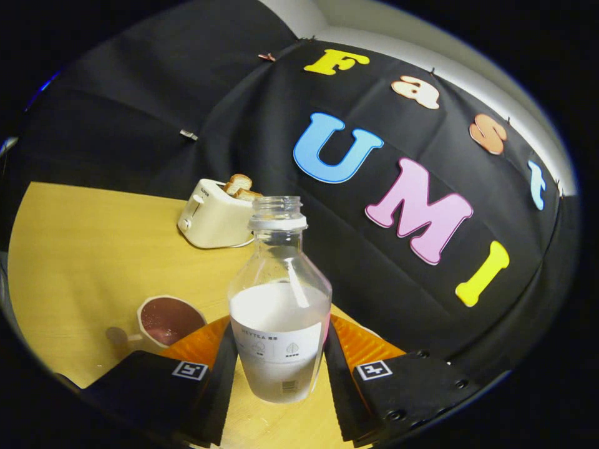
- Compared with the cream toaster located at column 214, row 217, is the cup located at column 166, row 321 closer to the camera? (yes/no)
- yes
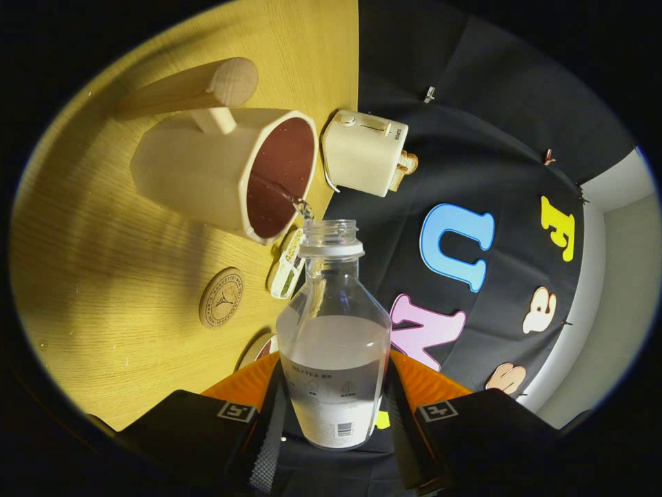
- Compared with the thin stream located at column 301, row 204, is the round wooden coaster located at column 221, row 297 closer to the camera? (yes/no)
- no
